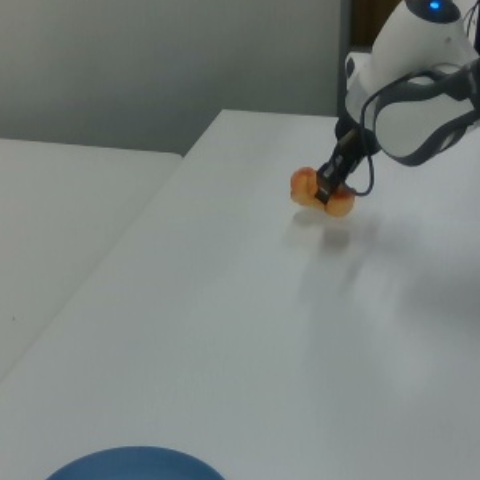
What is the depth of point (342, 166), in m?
1.417
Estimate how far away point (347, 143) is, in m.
1.387
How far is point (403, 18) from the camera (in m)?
1.219
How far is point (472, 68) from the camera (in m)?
1.113
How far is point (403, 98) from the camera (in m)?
1.184
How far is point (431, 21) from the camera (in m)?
1.205
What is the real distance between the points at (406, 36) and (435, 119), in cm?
13.5
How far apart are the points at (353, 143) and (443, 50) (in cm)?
19.6
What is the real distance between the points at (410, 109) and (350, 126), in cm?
19.6
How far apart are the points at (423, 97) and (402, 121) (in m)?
0.037
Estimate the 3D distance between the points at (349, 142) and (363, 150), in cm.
2.4
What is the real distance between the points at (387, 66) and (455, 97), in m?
0.156
